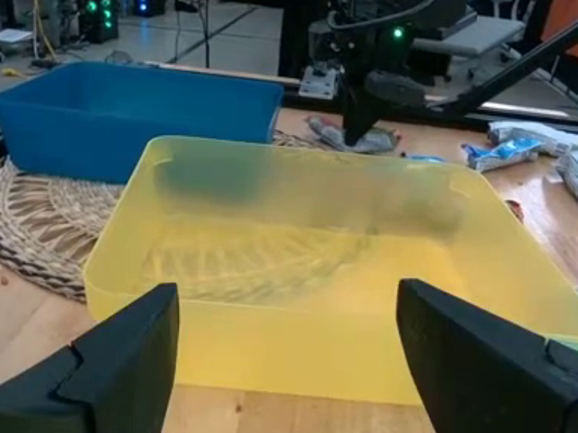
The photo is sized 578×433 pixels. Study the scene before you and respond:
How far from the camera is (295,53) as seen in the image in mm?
1159

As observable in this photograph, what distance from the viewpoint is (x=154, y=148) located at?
0.361 m

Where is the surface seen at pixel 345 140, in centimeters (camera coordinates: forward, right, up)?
(60.0, 6.7, 9.2)

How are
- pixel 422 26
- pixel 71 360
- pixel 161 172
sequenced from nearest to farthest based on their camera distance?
1. pixel 71 360
2. pixel 161 172
3. pixel 422 26

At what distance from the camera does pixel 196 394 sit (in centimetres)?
26.5

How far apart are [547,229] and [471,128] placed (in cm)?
27.4

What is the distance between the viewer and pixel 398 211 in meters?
0.416

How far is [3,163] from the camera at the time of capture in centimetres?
45.7

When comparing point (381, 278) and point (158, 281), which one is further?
point (381, 278)

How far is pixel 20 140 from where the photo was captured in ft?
1.399

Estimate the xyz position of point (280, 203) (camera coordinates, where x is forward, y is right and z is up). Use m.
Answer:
(0.412, -0.008, 0.011)

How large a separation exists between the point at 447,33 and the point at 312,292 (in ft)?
2.830

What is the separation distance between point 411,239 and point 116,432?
382 millimetres

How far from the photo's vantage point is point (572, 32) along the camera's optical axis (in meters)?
0.658

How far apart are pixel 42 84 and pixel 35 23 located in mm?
4212

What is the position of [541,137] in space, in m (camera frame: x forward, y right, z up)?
(0.636, 0.312, 0.099)

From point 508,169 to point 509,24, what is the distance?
2.885 feet

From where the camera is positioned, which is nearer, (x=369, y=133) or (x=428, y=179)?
(x=428, y=179)

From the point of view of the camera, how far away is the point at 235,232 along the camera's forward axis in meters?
0.403

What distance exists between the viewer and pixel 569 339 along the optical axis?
0.827 feet

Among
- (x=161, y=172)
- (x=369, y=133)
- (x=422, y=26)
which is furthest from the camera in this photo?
(x=369, y=133)

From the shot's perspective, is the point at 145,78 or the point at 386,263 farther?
the point at 145,78

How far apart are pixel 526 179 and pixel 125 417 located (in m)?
0.603
